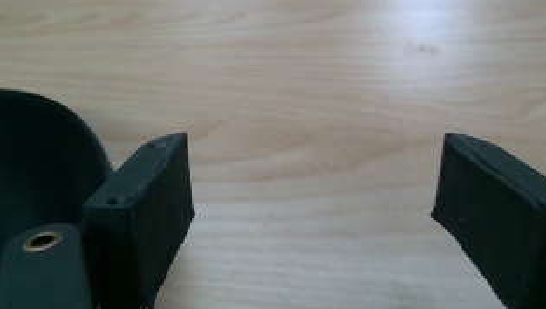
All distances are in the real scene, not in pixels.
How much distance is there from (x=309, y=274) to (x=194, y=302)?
0.045 meters

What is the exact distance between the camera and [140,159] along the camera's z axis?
8.3 cm

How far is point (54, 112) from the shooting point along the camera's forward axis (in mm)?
168

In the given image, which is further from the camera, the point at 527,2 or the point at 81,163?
the point at 527,2

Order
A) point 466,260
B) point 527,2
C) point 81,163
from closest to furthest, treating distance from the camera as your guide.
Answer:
point 466,260 < point 81,163 < point 527,2

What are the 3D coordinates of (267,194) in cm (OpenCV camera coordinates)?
(-0.2, 1.8, 17.0)

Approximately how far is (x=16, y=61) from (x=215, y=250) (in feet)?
0.715

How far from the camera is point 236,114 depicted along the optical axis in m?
0.202

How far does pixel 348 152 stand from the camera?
175 millimetres

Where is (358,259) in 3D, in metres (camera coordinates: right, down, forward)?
(0.033, 0.040, 0.147)

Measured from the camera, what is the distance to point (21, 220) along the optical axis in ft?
0.578

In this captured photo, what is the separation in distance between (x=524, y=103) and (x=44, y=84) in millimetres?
277

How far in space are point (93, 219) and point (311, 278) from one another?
0.323ft

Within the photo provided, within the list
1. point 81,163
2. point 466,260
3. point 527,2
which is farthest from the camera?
point 527,2

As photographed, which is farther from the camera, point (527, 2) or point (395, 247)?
point (527, 2)

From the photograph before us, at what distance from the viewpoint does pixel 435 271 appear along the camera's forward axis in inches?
5.49

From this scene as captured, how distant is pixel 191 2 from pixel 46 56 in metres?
0.108

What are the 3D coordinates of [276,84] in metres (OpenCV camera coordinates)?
(0.002, -0.039, 0.210)

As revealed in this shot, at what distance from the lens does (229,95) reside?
0.212 meters

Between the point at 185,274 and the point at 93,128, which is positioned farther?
the point at 93,128

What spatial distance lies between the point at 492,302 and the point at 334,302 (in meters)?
0.054

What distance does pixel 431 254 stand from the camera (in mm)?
143

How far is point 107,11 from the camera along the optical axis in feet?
0.945
